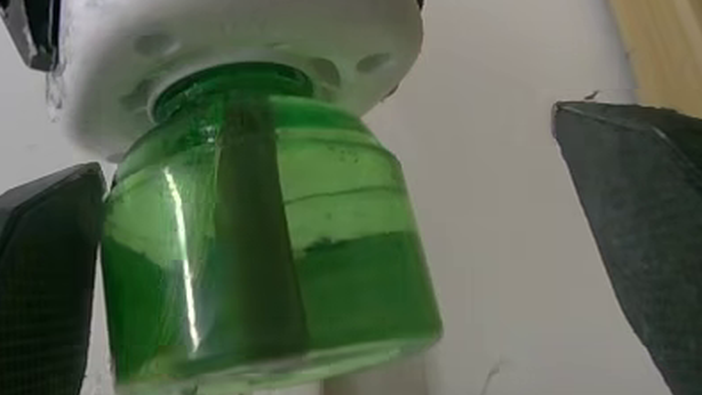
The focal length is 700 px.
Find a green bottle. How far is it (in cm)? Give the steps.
Location: (207, 312)
Opposite edges: (102, 251), (407, 201)
Apparent size = √((407 - 102)² + (251 - 201)²) = 309 px
Physical size ≈ 3.9 cm
Distance = focal length · physical size / apparent size = 700 · 3.9 / 309 = 8.8 cm
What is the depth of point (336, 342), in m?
0.085
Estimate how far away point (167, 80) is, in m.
0.091
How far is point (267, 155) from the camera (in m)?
0.083
